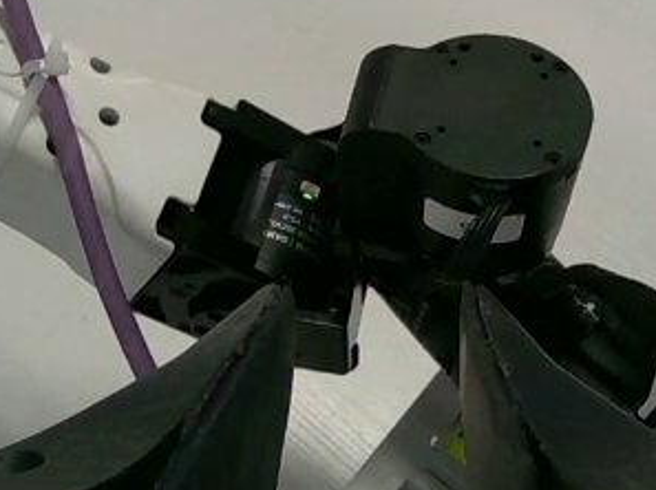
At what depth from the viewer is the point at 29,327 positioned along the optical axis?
1.645 ft

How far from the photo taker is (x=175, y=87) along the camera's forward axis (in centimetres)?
30.0

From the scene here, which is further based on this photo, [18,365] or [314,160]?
[18,365]

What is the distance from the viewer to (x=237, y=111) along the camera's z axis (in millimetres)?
301

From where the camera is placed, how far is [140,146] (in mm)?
283

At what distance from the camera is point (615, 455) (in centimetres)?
7.7

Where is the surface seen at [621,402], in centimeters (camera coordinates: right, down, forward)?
(8.9, 4.8, 25.8)

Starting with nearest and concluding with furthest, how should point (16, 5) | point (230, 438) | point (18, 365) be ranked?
point (230, 438), point (16, 5), point (18, 365)

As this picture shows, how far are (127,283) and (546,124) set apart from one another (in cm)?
14.9

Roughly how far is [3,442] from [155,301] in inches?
8.45

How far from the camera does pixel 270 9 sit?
2.141 ft

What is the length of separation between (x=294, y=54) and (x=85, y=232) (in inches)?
15.20

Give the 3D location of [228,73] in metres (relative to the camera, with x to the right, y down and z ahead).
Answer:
(-0.069, -0.121, 0.615)

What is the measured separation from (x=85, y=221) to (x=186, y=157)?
0.040 m

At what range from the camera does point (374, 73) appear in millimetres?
246

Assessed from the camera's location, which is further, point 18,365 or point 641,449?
point 18,365

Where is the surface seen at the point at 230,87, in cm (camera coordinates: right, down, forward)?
(-6.7, -11.0, 60.7)

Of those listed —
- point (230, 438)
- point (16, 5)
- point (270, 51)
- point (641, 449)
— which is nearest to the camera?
point (641, 449)

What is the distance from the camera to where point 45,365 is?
49.0 centimetres

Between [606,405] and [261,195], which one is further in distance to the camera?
[261,195]

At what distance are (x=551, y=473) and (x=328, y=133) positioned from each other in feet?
0.843

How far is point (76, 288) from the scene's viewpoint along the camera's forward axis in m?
0.517

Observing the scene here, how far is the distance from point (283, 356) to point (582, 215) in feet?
1.508
